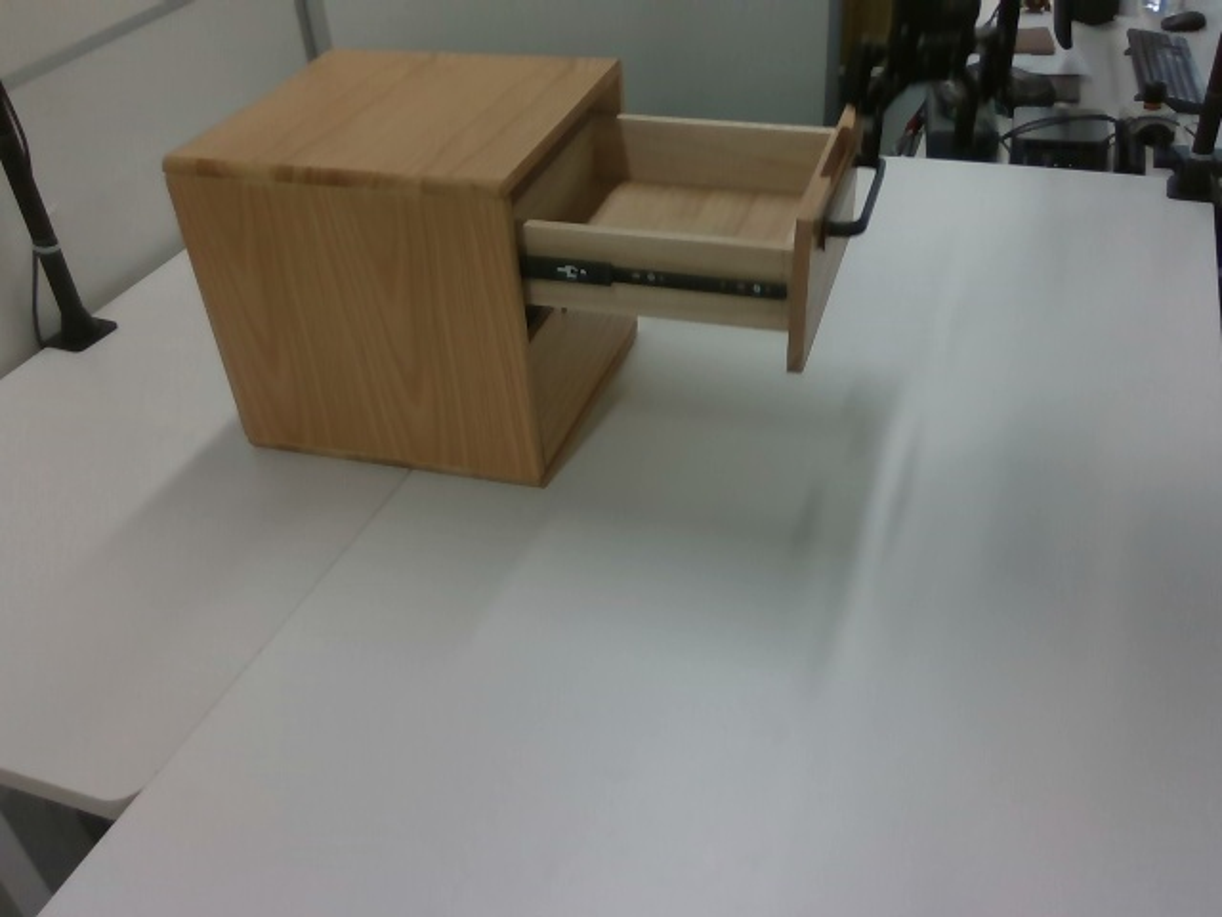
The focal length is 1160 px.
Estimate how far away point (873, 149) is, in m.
1.04
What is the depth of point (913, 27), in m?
0.99
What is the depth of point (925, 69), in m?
1.00
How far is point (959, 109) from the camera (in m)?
1.06
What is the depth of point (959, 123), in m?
1.06
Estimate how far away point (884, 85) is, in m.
1.02
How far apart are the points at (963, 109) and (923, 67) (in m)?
0.08
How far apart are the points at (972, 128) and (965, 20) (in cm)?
11.3
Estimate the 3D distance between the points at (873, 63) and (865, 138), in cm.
6.7
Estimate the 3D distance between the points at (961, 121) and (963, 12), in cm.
11.7
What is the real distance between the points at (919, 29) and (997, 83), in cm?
10.7
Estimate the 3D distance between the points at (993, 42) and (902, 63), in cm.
8.8
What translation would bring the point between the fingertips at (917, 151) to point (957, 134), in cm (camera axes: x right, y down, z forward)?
3.9, -1.8, 0.8
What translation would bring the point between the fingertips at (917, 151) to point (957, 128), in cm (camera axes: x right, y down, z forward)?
3.8, -2.3, 0.6
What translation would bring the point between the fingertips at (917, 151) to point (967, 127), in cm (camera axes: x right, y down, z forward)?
4.3, -2.0, -0.9
